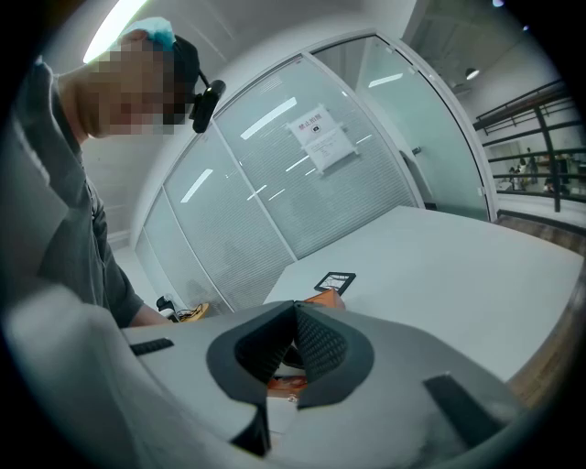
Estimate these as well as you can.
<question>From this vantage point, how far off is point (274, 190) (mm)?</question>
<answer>1089 mm</answer>
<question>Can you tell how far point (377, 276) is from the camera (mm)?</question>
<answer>414 mm</answer>
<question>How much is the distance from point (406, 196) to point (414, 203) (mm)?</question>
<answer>85 mm</answer>
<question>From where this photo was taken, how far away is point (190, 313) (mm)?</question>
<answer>1487 mm</answer>
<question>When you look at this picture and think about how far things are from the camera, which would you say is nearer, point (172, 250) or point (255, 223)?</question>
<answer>point (255, 223)</answer>
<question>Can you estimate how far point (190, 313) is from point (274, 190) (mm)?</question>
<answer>1980 mm</answer>
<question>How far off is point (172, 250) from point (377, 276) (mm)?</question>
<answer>2303 mm</answer>
